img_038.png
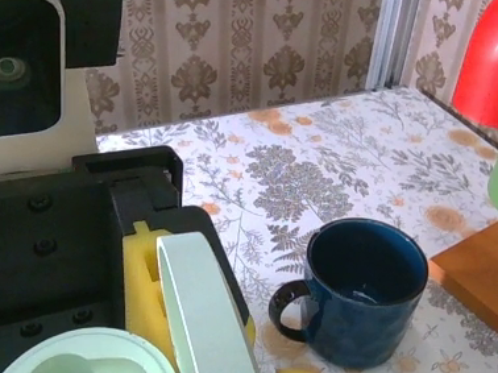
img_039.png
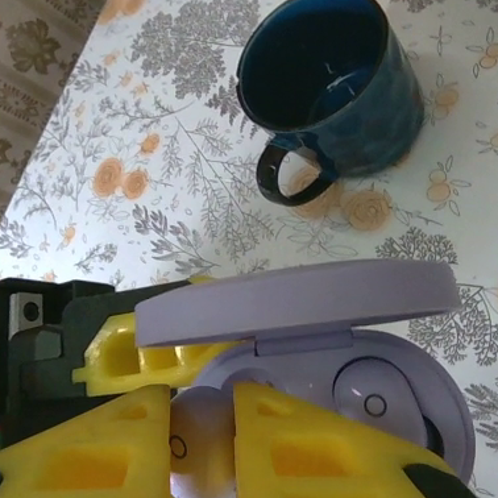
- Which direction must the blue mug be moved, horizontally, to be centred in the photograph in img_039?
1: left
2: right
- 1
